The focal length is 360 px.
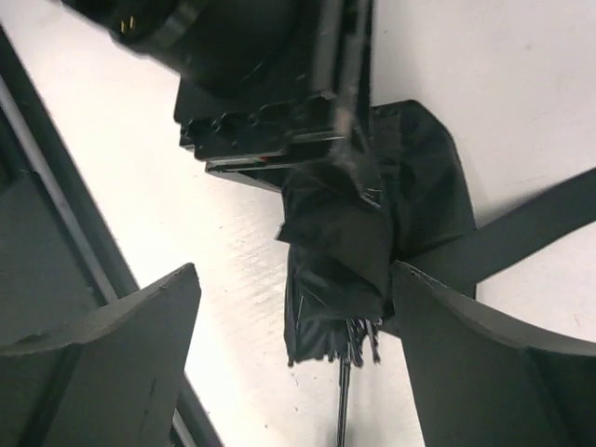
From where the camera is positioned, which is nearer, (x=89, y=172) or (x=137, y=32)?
(x=137, y=32)

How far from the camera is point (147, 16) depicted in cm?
10.0

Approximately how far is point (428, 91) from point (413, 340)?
0.17m

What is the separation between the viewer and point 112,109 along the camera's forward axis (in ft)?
0.86

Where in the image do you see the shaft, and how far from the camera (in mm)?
(343,409), 261 mm

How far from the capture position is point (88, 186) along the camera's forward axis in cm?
27.3

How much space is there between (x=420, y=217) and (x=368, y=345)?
0.316 feet

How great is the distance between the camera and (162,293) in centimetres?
10.7

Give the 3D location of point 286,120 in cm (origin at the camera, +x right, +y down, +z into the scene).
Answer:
(-0.5, -3.8, 12.9)

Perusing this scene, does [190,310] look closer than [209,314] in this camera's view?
Yes

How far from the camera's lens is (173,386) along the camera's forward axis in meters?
0.12

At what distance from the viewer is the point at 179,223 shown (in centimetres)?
26.5

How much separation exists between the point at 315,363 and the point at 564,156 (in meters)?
0.21

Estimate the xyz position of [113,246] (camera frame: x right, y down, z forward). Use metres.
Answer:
(-0.143, 0.014, 0.277)

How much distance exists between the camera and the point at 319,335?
243mm

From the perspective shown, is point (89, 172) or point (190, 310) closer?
point (190, 310)

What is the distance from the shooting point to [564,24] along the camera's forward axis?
209mm

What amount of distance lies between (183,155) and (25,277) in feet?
0.55
